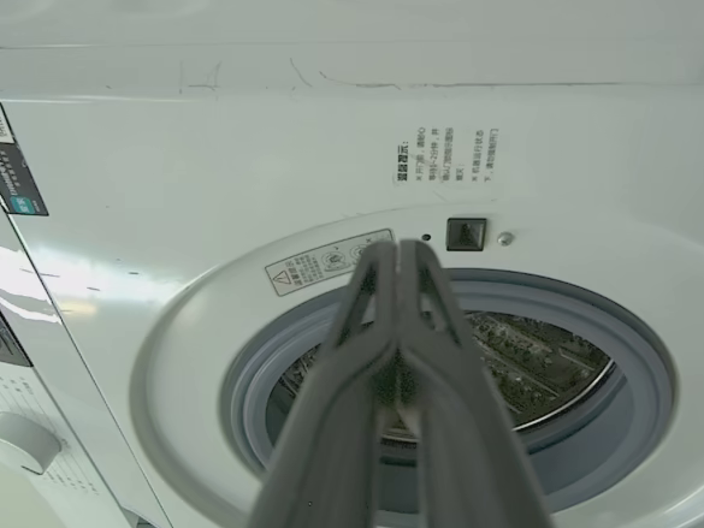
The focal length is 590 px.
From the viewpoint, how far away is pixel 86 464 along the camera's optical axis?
0.507 m

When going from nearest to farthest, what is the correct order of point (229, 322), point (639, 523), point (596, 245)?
point (596, 245) < point (229, 322) < point (639, 523)

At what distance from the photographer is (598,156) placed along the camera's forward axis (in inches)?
10.78

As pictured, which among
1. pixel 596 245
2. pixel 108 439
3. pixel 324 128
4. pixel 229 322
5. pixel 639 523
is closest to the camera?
pixel 324 128

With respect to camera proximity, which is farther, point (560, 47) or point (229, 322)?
point (229, 322)

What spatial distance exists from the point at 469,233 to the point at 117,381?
10.19 inches

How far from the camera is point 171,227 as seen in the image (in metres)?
0.320

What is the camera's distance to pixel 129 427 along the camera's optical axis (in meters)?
0.458

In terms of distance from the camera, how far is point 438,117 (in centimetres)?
26.5

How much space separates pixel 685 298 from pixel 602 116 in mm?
167

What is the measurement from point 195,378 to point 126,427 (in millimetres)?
71

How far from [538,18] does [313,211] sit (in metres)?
0.164

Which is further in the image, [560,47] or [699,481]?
[699,481]

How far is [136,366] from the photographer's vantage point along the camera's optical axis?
0.407 metres

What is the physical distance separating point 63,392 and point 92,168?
0.209 m

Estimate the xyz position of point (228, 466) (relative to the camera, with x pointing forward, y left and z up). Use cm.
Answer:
(52.3, 10.4, -17.0)

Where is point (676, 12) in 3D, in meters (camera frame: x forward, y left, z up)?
(0.316, -0.185, 0.143)

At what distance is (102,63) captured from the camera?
0.290 m

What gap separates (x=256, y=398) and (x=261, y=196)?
0.657ft

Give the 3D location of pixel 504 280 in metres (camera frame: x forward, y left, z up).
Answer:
(0.362, -0.094, -0.010)

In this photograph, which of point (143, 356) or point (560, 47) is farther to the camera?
point (143, 356)

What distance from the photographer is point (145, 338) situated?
0.385m

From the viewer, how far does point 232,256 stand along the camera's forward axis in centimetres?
33.2
